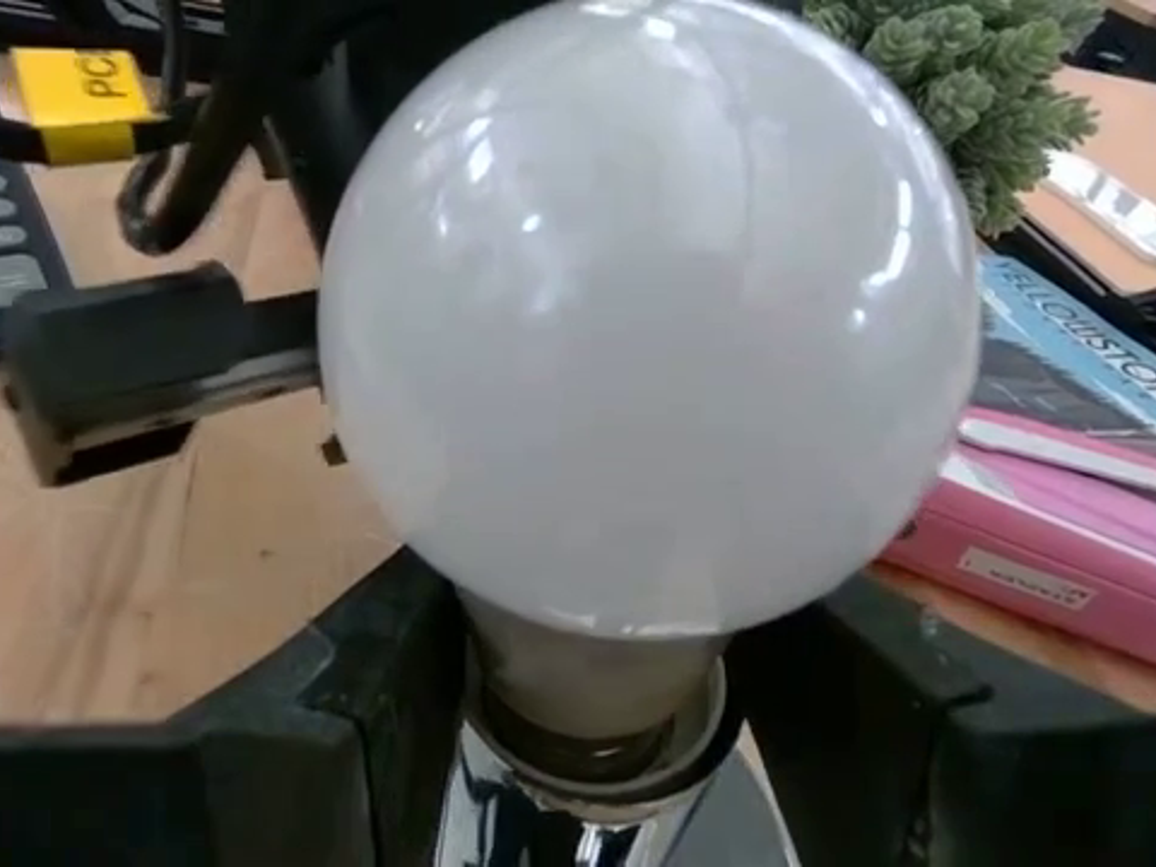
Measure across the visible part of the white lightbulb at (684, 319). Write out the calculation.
True size: about 5.3 cm
Endpoints: (321, 319), (976, 319)
Size in pixels = 976 - 321 = 655 px
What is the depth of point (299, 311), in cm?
13.4
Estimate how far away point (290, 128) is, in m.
0.164
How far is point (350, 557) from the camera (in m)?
0.208
